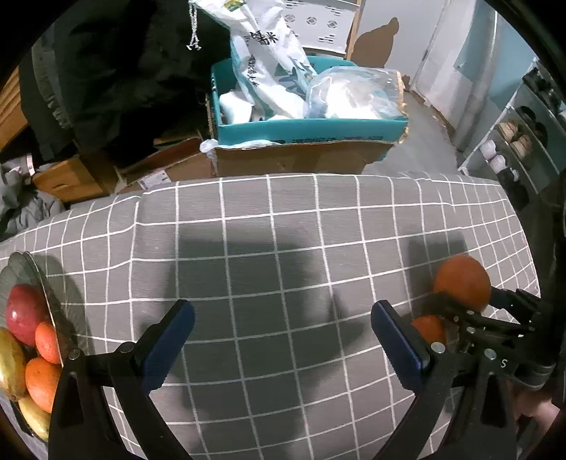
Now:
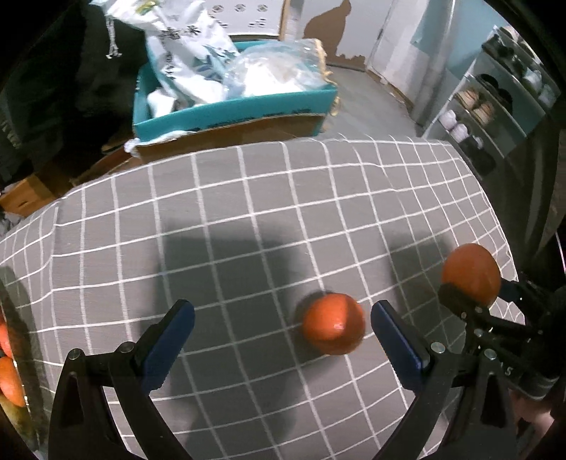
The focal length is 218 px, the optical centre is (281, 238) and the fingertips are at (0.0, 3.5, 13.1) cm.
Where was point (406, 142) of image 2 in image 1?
[469, 183]
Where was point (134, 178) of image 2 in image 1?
[248, 188]
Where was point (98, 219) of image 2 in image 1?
[196, 225]
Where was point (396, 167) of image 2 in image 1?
[462, 207]
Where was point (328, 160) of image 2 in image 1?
[421, 197]
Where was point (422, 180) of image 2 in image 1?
[478, 219]
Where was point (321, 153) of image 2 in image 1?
[417, 191]
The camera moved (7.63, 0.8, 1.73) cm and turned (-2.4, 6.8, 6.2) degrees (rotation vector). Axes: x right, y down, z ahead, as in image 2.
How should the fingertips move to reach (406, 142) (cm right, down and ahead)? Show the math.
Match in image 1: (469, 183)
Lens distortion: too large to triangulate
Estimated depth ~ 24.4 cm
Right of the camera ~ 17.4 cm
Down from the camera ~ -13.3 cm
Offset = (right, down, depth) - fingertips = (17.4, -13.3, 24.4) - (0.0, 3.5, 13.1) = (17.4, -16.8, 11.3) cm
Between the fingers? no
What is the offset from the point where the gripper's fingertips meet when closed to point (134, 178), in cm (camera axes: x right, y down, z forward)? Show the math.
Match in image 1: (248, 188)
Lens distortion: too large to triangulate
Estimated depth ~ 15.6 cm
Right of the camera ~ -13.1 cm
Down from the camera ~ -5.4 cm
Offset = (right, down, depth) - fingertips = (-13.1, -5.4, 15.6) - (0.0, 3.5, 13.1) = (-13.1, -8.9, 2.5) cm
Between the fingers? no
